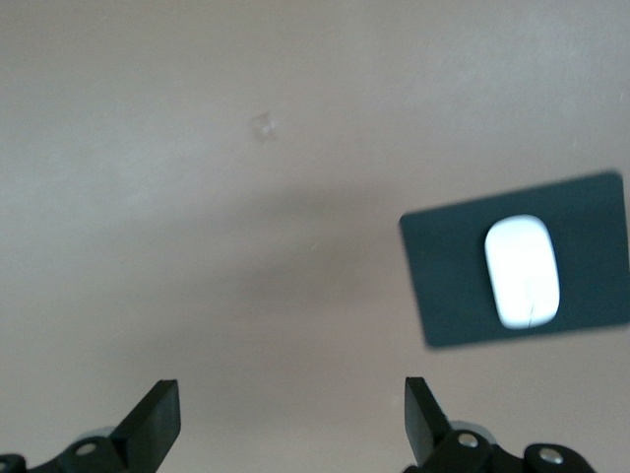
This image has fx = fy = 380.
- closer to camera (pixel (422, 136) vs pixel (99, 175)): pixel (422, 136)
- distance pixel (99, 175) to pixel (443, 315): 17 inches
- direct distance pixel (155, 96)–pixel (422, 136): 11 inches
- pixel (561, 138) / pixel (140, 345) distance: 22 inches
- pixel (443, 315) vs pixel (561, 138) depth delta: 3 inches
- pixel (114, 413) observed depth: 22 inches
